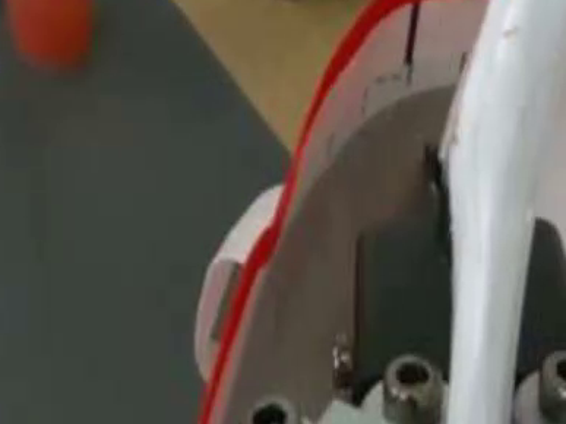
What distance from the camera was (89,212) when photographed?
19.10 inches

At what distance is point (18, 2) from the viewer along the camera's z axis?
1.683 feet

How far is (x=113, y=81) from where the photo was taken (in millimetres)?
543

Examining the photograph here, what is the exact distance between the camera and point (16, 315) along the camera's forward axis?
1.460 feet

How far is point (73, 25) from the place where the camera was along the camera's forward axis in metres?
0.538

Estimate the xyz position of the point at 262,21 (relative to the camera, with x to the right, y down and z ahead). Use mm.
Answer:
(-17, -127, 632)

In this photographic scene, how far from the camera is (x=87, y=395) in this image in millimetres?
426

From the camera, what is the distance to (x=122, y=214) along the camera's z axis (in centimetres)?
48.9

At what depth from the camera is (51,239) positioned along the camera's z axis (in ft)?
1.553

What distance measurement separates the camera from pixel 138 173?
1.663ft
